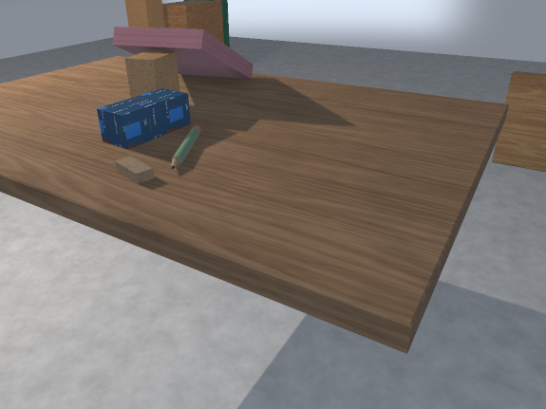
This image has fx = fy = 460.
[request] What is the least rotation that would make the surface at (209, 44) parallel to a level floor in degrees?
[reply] 90
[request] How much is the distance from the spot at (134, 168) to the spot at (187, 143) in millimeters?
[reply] 96
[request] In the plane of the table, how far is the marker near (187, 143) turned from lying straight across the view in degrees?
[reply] 86
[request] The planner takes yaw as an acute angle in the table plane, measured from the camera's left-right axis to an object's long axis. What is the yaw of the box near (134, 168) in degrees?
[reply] 46
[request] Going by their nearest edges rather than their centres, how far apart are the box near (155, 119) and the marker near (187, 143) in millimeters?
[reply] 32
